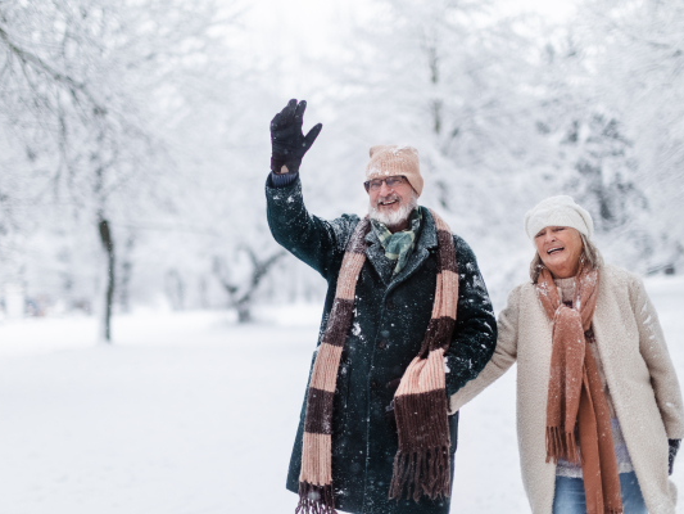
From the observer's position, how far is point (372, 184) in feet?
7.05

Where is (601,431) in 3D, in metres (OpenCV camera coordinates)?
(0.96, 0.64, 1.97)

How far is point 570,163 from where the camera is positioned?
34.8ft

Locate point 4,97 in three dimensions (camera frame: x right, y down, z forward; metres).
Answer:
(-2.81, -1.33, 4.29)

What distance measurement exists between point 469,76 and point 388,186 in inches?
353

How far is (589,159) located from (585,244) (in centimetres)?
1087

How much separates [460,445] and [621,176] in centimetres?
1365

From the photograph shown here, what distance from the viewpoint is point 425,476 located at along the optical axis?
180 cm

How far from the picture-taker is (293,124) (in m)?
1.86

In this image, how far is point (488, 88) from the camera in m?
10.1

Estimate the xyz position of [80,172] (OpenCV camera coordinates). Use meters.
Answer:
(-3.09, -0.99, 6.11)

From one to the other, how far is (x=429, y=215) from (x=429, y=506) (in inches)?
43.5

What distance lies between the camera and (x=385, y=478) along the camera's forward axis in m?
1.88

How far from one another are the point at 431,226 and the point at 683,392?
542 centimetres

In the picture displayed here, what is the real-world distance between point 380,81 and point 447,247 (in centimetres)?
878

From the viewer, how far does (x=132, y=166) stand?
547 centimetres

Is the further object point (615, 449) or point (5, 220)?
point (5, 220)

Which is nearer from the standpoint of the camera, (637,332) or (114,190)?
(637,332)

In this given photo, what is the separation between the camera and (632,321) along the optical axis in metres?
2.08

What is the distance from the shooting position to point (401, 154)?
212cm

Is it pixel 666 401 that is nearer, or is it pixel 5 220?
pixel 666 401

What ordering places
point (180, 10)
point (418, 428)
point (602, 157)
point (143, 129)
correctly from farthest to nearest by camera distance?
1. point (602, 157)
2. point (180, 10)
3. point (143, 129)
4. point (418, 428)

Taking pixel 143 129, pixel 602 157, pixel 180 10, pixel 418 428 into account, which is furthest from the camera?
pixel 602 157
